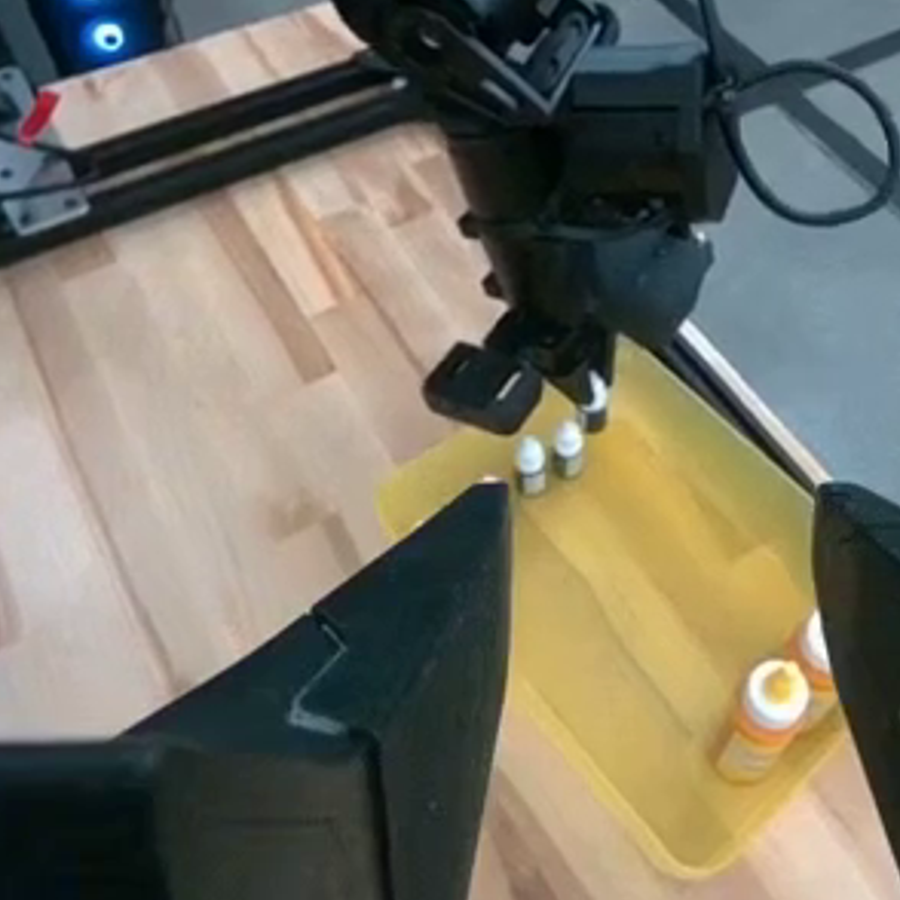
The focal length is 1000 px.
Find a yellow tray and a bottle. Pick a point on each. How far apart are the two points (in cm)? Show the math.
Yellow tray: pixel (659, 543), depth ≈ 59.2 cm
Bottle: pixel (766, 720), depth ≈ 44.1 cm
Difference in the image plane ≈ 6.4 cm
Depth difference = 59.2 - 44.1 = 15.1 cm
Distance = sqrt(difference in the image plane^2 + depth difference^2) = sqrt(6.4^2 + 15.1^2) = 16.4 cm
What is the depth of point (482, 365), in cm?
48.6
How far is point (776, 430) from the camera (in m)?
0.634
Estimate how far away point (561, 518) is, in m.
0.599
